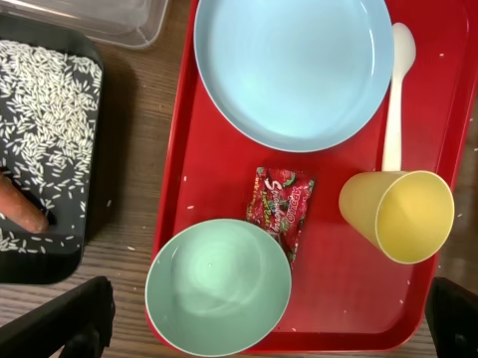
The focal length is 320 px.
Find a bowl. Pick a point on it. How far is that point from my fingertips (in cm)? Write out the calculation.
Where the fingertips would meet: at (269, 294), depth ≈ 9.5 cm
Bowl: at (219, 277), depth ≈ 30.8 cm
Ahead = object depth − fingertip depth = 30.8 − 9.5 = 21.3 cm
Right of the fingertips ≈ -5.0 cm
Down from the fingertips ≈ 6.0 cm
Distance = √(ahead² + right² + down²) = √(21.3² + (-5.0)² + 6.0²) = 22.7 cm
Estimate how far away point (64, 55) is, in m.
0.25
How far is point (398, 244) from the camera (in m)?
0.28
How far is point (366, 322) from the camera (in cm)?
36.2
